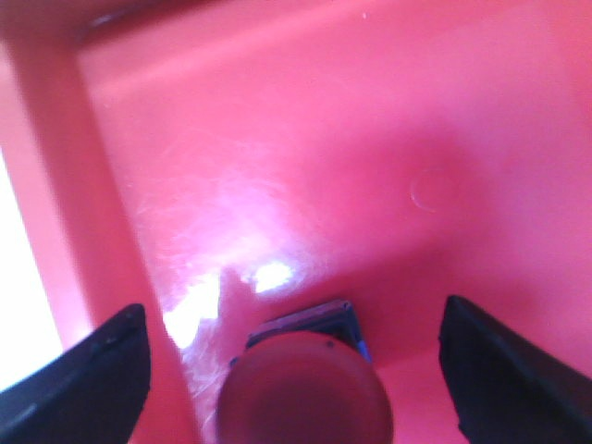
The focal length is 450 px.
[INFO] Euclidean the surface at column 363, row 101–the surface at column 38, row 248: 12 cm
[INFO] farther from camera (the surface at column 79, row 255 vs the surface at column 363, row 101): The surface at column 363, row 101
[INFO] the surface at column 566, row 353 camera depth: 17 cm
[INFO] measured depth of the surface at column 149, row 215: 18 cm
